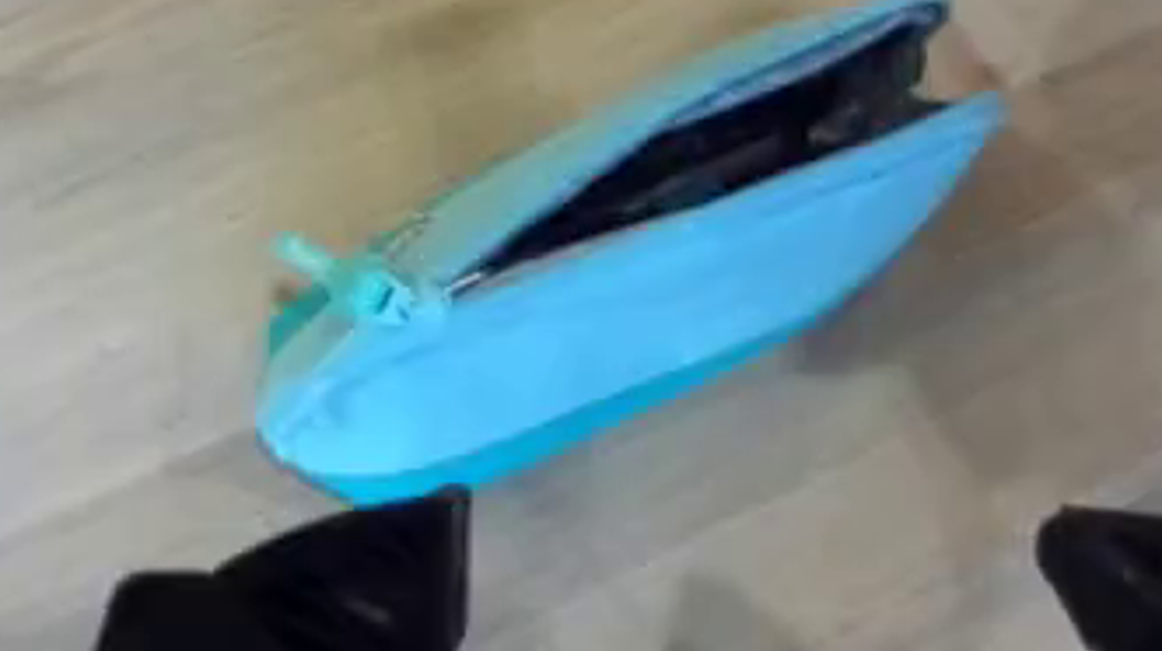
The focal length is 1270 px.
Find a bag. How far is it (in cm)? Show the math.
Pixel: (645, 250)
Opposite edges: (259, 415), (994, 96)
Size in the image = √((994 − 259)² + (415 − 96)²) = 801 px
Physical size ≈ 22.2 cm
Depth = focal length × physical size ÷ size in the image = 1270 × 22.2 ÷ 801 = 35.2 cm
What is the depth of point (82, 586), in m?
0.376
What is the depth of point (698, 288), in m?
0.345
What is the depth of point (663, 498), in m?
0.408
